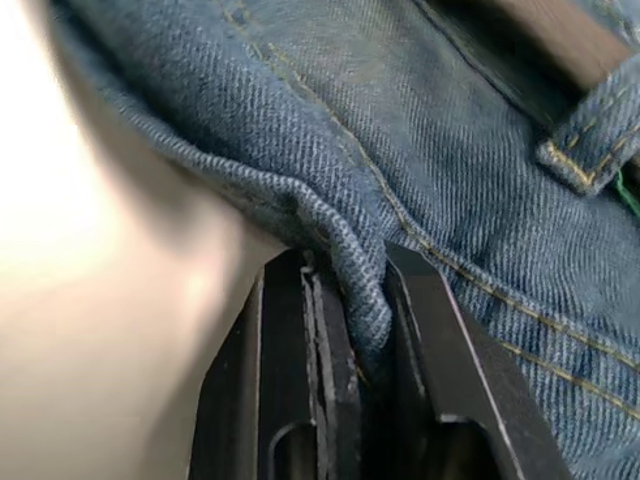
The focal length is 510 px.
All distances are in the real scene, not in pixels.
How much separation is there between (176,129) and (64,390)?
0.150ft

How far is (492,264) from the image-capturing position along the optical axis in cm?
9.8

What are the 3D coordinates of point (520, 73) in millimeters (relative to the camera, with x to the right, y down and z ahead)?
(45, -37, 114)

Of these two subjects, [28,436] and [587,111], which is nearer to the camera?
[28,436]

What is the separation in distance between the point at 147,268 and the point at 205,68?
0.035m

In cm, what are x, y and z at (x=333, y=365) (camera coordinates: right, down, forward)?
(0.2, 1.5, 6.4)

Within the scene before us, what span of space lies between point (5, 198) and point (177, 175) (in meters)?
0.029

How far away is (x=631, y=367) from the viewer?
0.302ft

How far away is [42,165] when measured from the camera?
90mm

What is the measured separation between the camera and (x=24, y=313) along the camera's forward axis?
8.2 cm

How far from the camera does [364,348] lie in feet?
0.233

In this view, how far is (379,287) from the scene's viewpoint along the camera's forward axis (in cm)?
7.5

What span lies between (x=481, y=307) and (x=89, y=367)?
68 mm

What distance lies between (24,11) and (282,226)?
68 mm

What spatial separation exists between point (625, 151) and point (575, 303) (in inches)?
1.39

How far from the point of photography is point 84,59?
0.092 metres

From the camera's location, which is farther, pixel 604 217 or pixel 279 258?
pixel 604 217

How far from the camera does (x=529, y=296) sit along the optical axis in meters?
0.094

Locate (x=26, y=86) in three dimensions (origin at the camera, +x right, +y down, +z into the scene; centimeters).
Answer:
(-5.5, -2.9, 9.3)

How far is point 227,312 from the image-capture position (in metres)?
0.092
